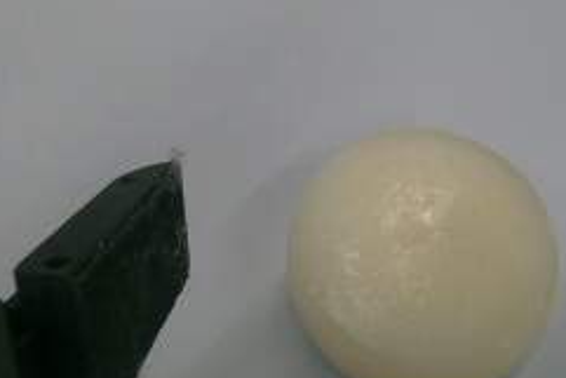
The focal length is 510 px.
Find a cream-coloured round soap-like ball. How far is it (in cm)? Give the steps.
Location: (419, 259)
Edge pixels: (290, 243), (554, 287)
Size in pixels = √((554 − 290)² + (287 − 243)²) = 268 px
Actual size ≈ 6.2 cm
Depth = focal length × actual size ÷ size in pixels = 510 × 6.2 ÷ 268 = 11.8 cm
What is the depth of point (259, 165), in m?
0.169
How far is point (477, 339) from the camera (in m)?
0.110
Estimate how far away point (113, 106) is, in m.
0.180
